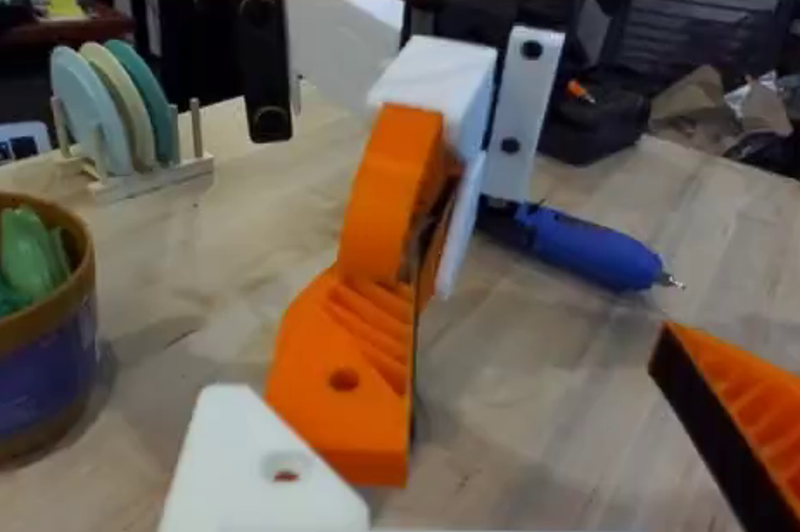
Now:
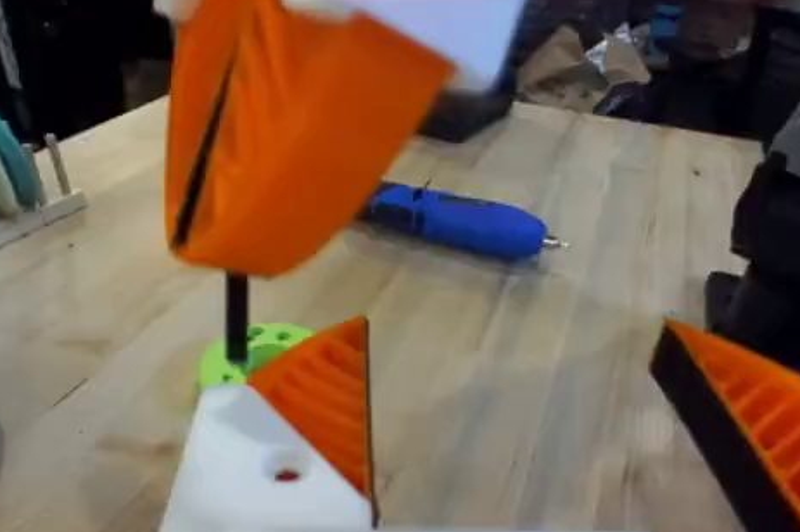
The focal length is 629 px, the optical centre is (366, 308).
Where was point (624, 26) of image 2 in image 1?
[771, 74]
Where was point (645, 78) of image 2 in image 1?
[786, 131]
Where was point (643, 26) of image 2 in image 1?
[792, 77]
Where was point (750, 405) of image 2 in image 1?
on the gripper
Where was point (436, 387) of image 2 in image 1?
[524, 401]
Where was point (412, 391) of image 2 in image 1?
[500, 400]
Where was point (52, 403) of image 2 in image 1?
[162, 345]
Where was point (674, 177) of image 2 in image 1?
out of view
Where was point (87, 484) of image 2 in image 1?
[183, 424]
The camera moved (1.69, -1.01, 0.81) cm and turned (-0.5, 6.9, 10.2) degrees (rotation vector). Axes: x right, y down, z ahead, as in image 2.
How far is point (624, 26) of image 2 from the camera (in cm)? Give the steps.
Match in image 1: (771, 74)
Lens distortion: small
With the camera's turn undone = (771, 74) rotated by (0.5, -6.9, -10.2) degrees = (629, 25)
Parallax in x = 629 - 624 = 5 px, too small to triangulate
Depth ~ 168.5 cm
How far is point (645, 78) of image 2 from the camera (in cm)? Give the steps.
Match in image 1: (786, 131)
Lens distortion: small
With the camera's turn undone = (786, 131) rotated by (0.5, -6.9, -10.2) degrees = (651, 76)
Parallax in x = 651 - 645 = 6 px, too small to triangulate
Depth ~ 157.6 cm
